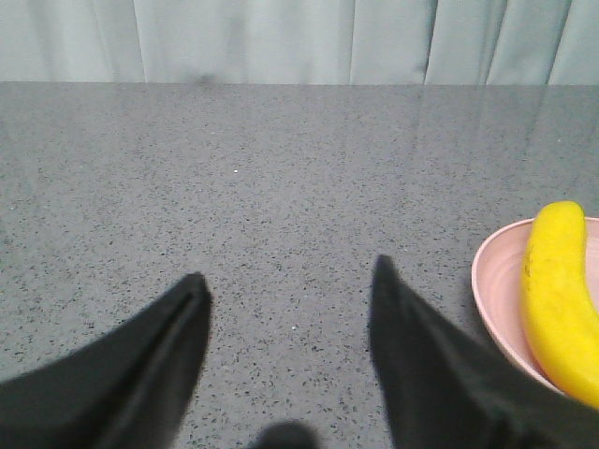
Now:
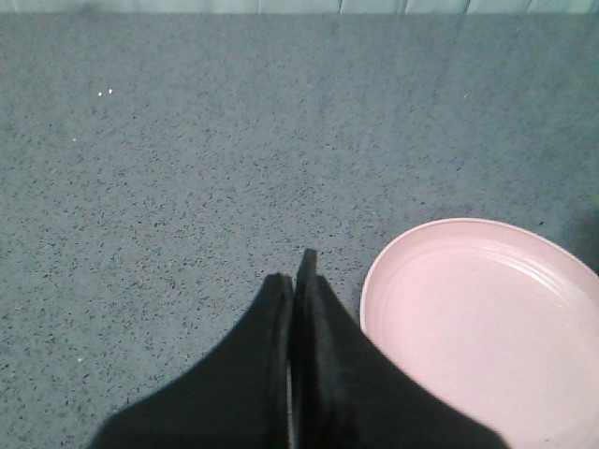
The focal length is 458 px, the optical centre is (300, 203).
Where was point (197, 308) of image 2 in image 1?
[304, 287]
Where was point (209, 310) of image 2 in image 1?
[315, 290]
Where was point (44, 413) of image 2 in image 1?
hidden
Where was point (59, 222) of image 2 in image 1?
[176, 216]
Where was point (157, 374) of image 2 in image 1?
[266, 337]
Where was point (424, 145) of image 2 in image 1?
[523, 174]
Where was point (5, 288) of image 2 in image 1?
[125, 261]
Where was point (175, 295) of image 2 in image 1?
[282, 276]
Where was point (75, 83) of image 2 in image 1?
[192, 126]
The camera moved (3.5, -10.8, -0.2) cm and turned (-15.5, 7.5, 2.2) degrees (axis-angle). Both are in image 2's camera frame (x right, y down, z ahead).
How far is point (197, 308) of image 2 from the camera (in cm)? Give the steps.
In image 1: (304, 287)
Lens distortion: small
With the camera's turn undone = (304, 287) rotated by (15.5, -7.5, -2.2) degrees = (245, 163)
Shift in y = 163 − 308 = -145 px
Pixels from centre = 163 − 203 = -40 px
Depth = (focal length × move down − pixels from centre × move ahead) / shift = (458 × (-10.8) − (-40) × (-0.2)) / (-145) = (-4946.4 − 8) / (-145) = -4954.4 / (-145) = 34.2 cm
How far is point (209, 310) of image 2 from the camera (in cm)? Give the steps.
In image 1: (315, 290)
Lens distortion: small
With the camera's turn undone = (315, 290) rotated by (15.5, -7.5, -2.2) degrees = (256, 165)
Shift in y = 165 − 310 = -145 px
Pixels from centre = 165 − 203 = -38 px
Depth = (focal length × move down − pixels from centre × move ahead) / shift = (458 × (-10.8) − (-38) × (-0.2)) / (-145) = (-4946.4 − 7.6) / (-145) = -4954 / (-145) = 34.2 cm
